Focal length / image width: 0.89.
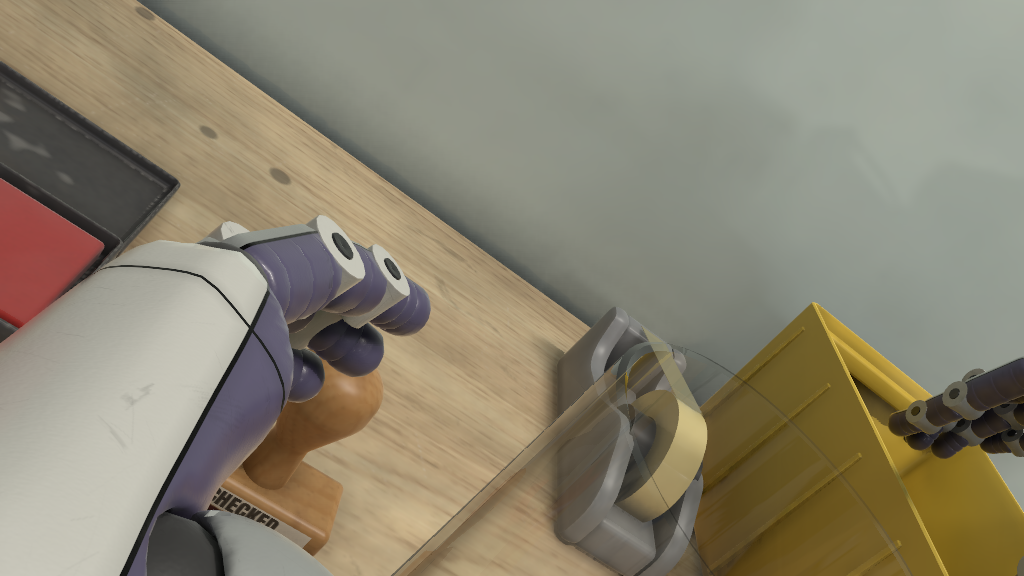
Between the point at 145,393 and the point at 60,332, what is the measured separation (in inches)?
0.60

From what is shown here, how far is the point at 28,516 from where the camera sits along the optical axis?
7.9cm

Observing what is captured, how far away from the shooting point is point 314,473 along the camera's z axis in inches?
13.11

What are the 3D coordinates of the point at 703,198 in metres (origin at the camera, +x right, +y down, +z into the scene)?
(0.125, -0.058, 0.597)

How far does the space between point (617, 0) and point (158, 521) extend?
1.616ft

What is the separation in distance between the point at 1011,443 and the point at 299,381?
44.1cm

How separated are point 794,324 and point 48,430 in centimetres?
51.7

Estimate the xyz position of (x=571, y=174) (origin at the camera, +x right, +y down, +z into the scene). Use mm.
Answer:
(39, -74, 592)

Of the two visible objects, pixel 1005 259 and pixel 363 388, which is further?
pixel 1005 259

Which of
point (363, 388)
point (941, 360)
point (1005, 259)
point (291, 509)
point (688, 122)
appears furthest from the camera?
point (941, 360)

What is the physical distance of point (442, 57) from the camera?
558 millimetres

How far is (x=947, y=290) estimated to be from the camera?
2.043ft

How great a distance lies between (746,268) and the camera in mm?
621

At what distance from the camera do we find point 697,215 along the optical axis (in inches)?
23.74

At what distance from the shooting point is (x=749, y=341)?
0.649 meters

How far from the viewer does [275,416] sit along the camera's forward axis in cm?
12.5

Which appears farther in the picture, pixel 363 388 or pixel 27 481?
pixel 363 388

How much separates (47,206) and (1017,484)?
2.270ft

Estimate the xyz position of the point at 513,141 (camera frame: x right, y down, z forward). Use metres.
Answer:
(0.001, -0.093, 0.583)

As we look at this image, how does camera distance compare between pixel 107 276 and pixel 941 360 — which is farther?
pixel 941 360

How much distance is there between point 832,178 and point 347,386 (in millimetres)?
407

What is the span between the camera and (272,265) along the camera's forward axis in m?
0.148

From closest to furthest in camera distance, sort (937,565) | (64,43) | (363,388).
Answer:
(363,388) → (937,565) → (64,43)
